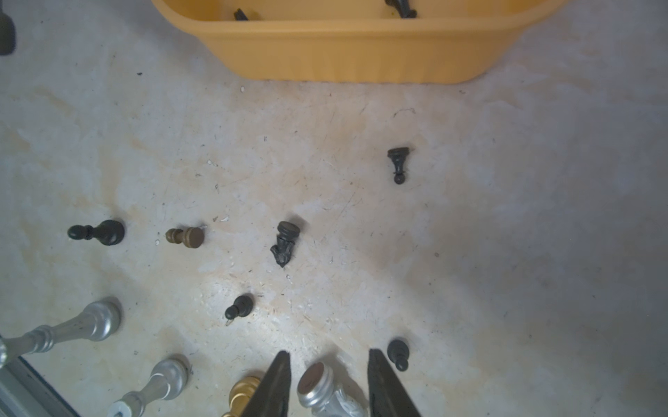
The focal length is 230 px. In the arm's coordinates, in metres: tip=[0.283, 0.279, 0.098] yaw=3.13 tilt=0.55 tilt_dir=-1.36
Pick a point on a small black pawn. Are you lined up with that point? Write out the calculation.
Small black pawn: at (110, 232)
Spot straight below the gripper: (346, 296)
Offset right in the image ≈ -0.199 m
Offset up in the image ≈ 0.045 m
Image right, in the arm's axes = (cos(yaw), sin(yaw)) = (cos(3.13), sin(3.13)) = (-1.000, 0.012)
Image up, in the arm's axes = (-sin(yaw), cos(yaw)) = (-0.012, -1.000)
Move = offset right * image right + offset up * image up = -0.199 * (-1.000, 0.012) + 0.045 * (-0.012, -1.000) = (0.198, -0.047) m
New position = tip + move = (0.283, 0.279) + (0.198, -0.047) = (0.481, 0.232) m
Length of the move = sqrt(0.198^2 + (-0.047)^2) = 0.204 m
Lined up (within 0.02 m)? 0.204 >= 0.02, so no
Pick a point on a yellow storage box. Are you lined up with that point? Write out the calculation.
Yellow storage box: at (337, 41)
Spot straight below the gripper: (346, 296)
Offset right in the image ≈ -0.001 m
Offset up in the image ≈ 0.143 m
Image right, in the arm's axes = (cos(yaw), sin(yaw)) = (cos(3.13), sin(3.13)) = (-1.000, 0.012)
Image up, in the arm's axes = (-sin(yaw), cos(yaw)) = (-0.012, -1.000)
Move = offset right * image right + offset up * image up = -0.001 * (-1.000, 0.012) + 0.143 * (-0.012, -1.000) = (-0.001, -0.143) m
New position = tip + move = (0.283, 0.279) + (-0.001, -0.143) = (0.282, 0.136) m
Length of the move = sqrt((-0.001)^2 + (-0.143)^2) = 0.143 m
Lined up (within 0.02 m)? 0.143 >= 0.02, so no
